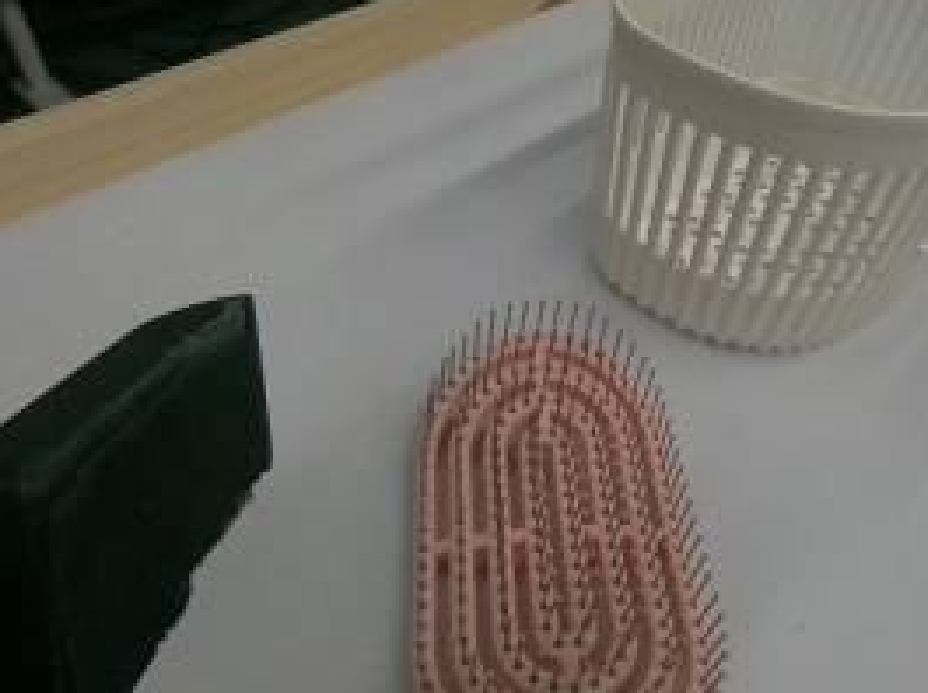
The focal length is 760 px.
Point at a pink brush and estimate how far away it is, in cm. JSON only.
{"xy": [565, 603], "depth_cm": 18.3}
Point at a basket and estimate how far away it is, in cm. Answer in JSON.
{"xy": [838, 47], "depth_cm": 31.3}
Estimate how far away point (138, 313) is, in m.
0.25
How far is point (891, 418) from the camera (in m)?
0.25
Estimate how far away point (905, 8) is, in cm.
29.2
